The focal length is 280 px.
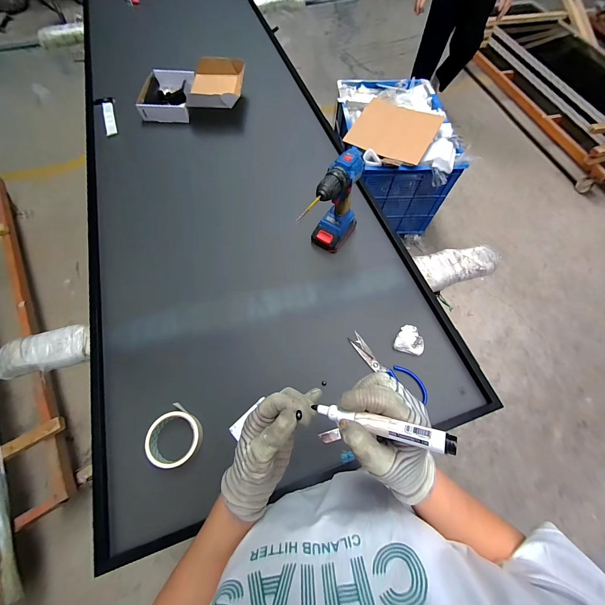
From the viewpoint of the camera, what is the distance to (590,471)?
53.23 inches

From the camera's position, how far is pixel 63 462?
3.751 feet

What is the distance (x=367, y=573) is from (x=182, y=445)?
1.394 ft

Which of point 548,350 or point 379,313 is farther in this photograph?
point 548,350

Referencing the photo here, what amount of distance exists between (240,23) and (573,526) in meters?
2.75

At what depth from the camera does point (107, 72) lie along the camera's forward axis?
3.687 ft

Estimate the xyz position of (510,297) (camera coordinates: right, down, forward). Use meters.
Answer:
(1.281, -0.028, 1.738)

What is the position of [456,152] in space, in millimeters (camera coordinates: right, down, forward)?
(782, -759, 1432)

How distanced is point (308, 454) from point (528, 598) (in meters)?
0.59

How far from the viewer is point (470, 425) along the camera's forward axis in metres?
1.42

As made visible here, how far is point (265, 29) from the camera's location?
1270 mm

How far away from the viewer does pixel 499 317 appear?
166.2 centimetres

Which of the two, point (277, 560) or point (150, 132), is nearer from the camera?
point (277, 560)

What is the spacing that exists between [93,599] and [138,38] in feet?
7.57

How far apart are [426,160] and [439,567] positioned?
154.4 cm

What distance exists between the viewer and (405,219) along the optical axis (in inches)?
68.26

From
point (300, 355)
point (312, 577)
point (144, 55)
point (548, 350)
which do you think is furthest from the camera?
point (548, 350)

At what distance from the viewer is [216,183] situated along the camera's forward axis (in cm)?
106.8

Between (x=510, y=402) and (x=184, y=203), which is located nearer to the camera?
(x=184, y=203)

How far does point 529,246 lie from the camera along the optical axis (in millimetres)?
1873

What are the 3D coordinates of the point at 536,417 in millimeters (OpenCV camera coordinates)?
(1197, 586, 1443)

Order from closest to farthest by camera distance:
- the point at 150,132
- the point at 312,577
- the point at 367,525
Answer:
the point at 312,577 → the point at 367,525 → the point at 150,132

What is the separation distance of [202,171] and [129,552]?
3.489ft
